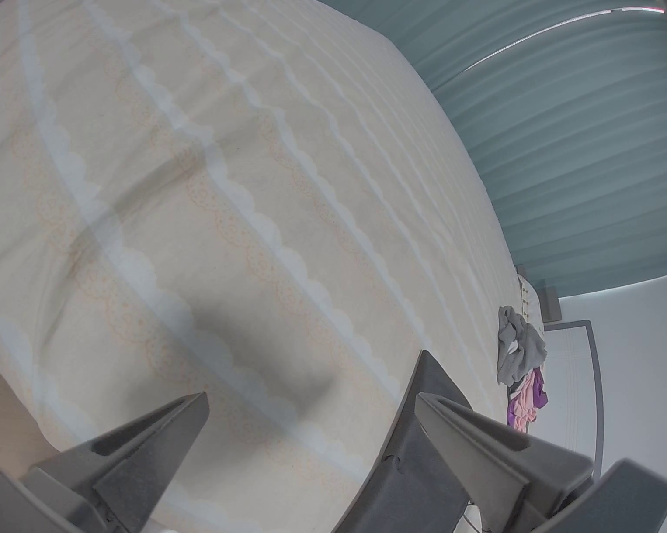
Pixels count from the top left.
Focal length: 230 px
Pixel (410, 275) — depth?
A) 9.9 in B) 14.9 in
A) 9.9 in
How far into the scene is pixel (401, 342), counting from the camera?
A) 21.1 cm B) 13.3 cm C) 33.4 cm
A) 21.1 cm
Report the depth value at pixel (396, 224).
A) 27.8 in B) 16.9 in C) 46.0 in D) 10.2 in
D) 10.2 in
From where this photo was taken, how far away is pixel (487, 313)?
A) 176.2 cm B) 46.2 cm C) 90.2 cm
B) 46.2 cm
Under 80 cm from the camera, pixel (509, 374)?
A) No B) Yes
B) Yes
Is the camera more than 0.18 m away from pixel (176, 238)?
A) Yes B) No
B) No
